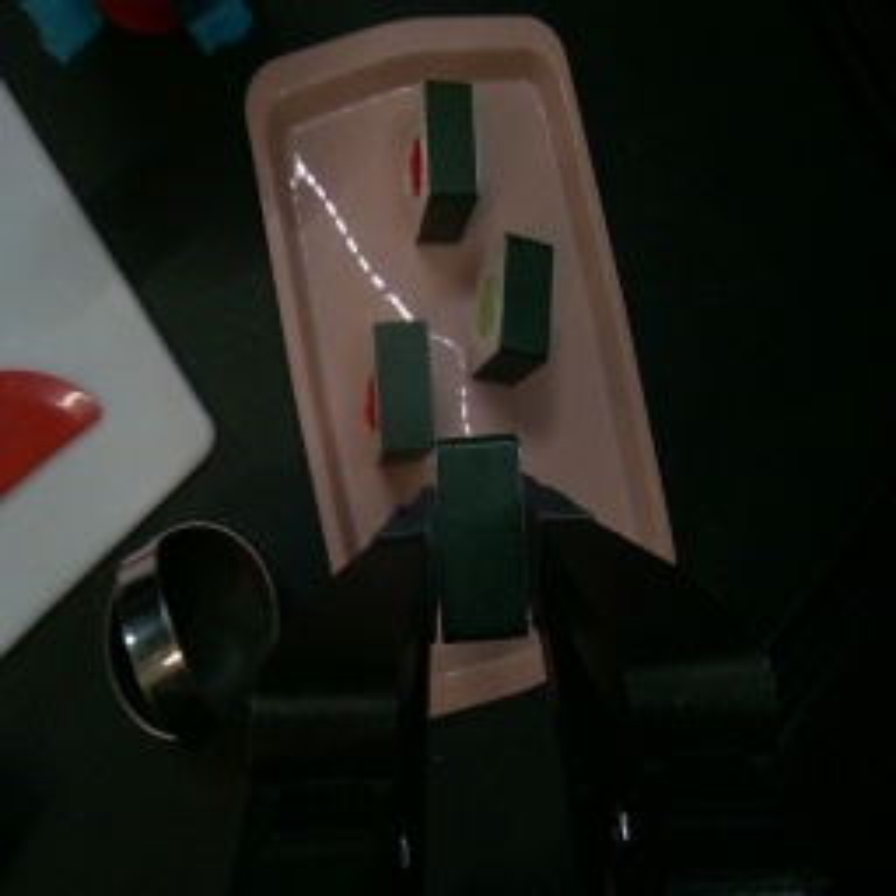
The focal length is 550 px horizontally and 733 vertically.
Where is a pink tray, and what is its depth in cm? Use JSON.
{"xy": [330, 127], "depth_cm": 23.8}
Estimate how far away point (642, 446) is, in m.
0.248
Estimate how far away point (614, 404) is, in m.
0.255
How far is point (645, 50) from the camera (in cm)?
27.8
